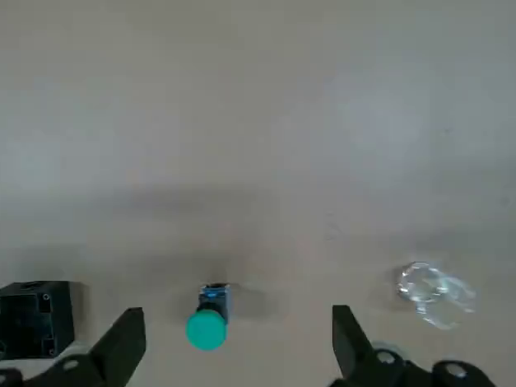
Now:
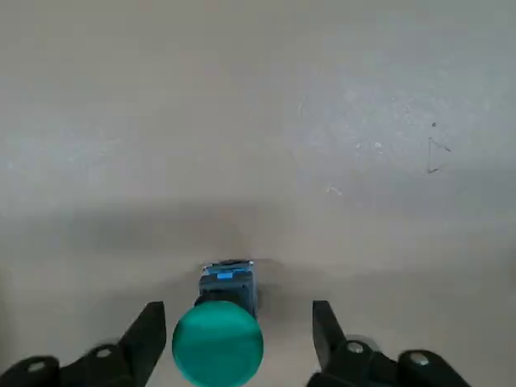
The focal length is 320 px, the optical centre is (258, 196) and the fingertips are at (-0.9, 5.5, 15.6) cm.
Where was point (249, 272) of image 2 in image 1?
[225, 293]
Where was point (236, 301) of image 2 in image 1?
[218, 310]
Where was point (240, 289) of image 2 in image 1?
[221, 303]
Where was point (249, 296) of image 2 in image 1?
[225, 308]
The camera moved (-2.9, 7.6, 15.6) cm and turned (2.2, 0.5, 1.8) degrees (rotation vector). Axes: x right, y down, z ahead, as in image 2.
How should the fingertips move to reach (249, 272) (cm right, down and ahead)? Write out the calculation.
Match in image 1: (225, 293)
Lens distortion: small
With the camera's turn undone = (225, 293) rotated by (-2.2, -0.5, -1.8) degrees = (225, 308)
Parallax in y = 308 - 272 = 36 px
Pixels from centre = 308 - 196 = 112 px
Depth = (focal length * move down - pixels from centre * move ahead) / parallax = (320 * 7.6 - 112 * 15.6) / 36 = (2432 - 1747.2) / 36 = 684.8 / 36 = 19.0 cm
Right of the camera = (x - centre x) * depth / focal length = (249 - 258) * 19.0 / 320 = -0.5 cm
Down from the camera = (y - centre y) * depth / focal length = (272 - 196) * 19.0 / 320 = 4.5 cm
From the fingertips = (right, down, depth) - fingertips = (-0.5, 4.5, 19.0) - (-0.9, 5.5, 15.6) = (0.4, -1.0, 3.4) cm
Between the fingers? no
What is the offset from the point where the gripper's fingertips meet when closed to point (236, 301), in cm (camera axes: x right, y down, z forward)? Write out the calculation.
Match in image 1: (218, 310)
Lens distortion: small, but the parallax is too slight for a reliable depth
Estimated depth ~ 15.5 cm
Right of the camera = (x - centre x) * depth / focal length = (236 - 258) * 15.5 / 320 = -1.1 cm
Down from the camera = (y - centre y) * depth / focal length = (301 - 196) * 15.5 / 320 = 5.1 cm
From the fingertips = (right, down, depth) - fingertips = (-1.1, 5.1, 15.5) - (-0.9, 5.5, 15.6) = (-0.2, -0.4, -0.1) cm
Between the fingers? yes
